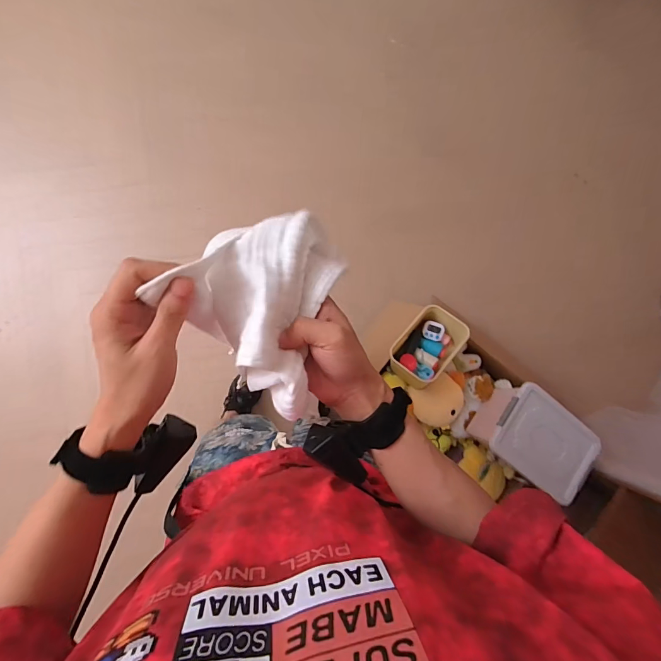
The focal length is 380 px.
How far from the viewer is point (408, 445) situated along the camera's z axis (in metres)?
0.362

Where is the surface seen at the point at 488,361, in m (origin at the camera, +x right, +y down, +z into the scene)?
(0.583, 0.115, 1.395)

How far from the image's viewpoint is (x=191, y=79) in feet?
4.573

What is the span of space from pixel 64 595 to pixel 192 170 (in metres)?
1.522

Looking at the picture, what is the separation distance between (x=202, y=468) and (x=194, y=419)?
2.757 feet

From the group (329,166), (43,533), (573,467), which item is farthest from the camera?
(329,166)

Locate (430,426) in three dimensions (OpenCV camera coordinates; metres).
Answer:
(0.342, 0.327, 1.294)

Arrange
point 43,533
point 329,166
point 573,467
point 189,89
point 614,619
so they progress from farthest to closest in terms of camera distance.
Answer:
point 329,166, point 189,89, point 573,467, point 43,533, point 614,619

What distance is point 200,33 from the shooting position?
1324mm

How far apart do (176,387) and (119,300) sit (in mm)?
1226

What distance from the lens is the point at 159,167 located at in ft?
5.126

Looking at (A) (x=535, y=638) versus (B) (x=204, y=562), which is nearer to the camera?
(A) (x=535, y=638)

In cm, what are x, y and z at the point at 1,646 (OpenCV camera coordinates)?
(-22.3, 21.4, 25.6)

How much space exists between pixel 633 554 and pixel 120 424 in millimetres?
1712

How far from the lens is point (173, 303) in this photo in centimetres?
27.5

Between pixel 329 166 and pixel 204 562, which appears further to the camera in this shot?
pixel 329 166

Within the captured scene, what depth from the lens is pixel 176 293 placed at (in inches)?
10.82

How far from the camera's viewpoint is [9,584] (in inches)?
10.77

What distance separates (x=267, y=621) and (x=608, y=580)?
0.766 ft

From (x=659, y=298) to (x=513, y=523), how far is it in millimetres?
2164

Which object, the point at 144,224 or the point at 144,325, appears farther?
the point at 144,224

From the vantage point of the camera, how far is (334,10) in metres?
1.455

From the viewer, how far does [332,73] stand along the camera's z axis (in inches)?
64.13
